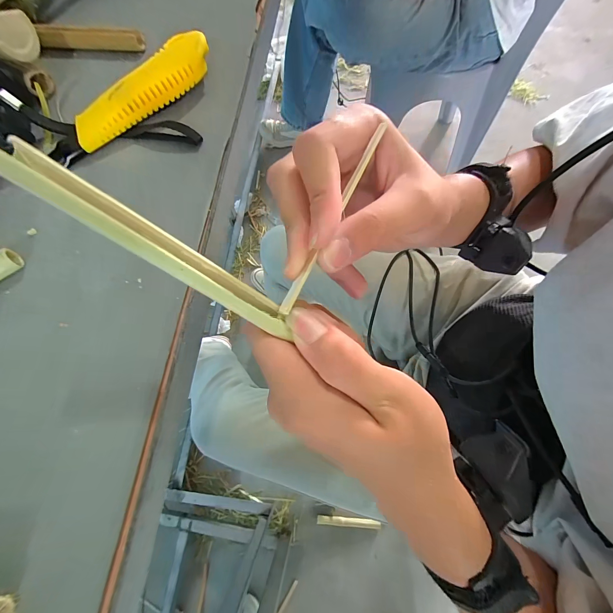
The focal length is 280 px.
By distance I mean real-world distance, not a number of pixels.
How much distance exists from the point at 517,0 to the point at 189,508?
4.972 ft

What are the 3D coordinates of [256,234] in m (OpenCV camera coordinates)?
(-0.195, -0.285, 1.114)

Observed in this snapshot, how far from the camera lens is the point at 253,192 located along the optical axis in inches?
45.73

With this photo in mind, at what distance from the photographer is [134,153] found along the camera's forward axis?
21.0cm

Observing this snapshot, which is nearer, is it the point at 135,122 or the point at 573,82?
the point at 135,122

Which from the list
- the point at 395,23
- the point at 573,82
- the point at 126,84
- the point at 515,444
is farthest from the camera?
the point at 573,82

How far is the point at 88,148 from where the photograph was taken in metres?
0.20

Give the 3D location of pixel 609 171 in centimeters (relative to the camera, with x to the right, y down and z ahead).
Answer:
(22.6, -10.1, 21.1)

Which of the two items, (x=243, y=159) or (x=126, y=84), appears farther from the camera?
(x=243, y=159)

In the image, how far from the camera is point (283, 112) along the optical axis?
1.09 m

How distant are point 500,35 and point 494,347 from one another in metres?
0.79

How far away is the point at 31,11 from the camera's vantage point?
0.840 ft

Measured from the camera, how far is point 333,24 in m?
0.57

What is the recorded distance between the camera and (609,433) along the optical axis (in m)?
0.20

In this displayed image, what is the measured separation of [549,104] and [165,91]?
180.5cm

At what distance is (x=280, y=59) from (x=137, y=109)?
1572 millimetres

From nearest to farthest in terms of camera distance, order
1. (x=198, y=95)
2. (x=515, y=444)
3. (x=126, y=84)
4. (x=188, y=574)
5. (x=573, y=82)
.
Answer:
1. (x=126, y=84)
2. (x=198, y=95)
3. (x=515, y=444)
4. (x=188, y=574)
5. (x=573, y=82)

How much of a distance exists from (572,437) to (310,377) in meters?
0.24

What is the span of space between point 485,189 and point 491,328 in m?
0.20

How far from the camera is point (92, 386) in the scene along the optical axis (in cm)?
15.9

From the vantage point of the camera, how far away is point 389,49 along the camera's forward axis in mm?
591

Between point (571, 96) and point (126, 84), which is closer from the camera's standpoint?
point (126, 84)

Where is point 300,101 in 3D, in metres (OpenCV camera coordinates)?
(-0.022, -0.758, 1.044)
